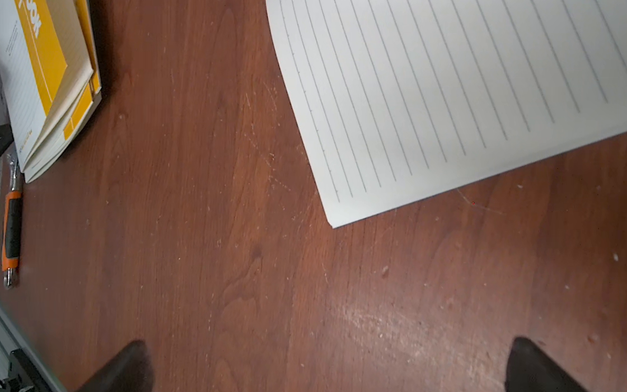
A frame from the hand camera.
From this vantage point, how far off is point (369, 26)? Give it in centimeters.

Roughly 16.7 centimeters from the viewpoint.

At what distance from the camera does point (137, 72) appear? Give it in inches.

Somewhere near 12.2 inches.

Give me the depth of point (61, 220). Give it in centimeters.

Somewhere near 41.8 centimeters.

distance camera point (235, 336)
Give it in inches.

About 9.6 inches.

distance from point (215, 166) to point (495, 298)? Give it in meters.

0.178 meters or so.

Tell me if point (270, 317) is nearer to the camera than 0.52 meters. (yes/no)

yes

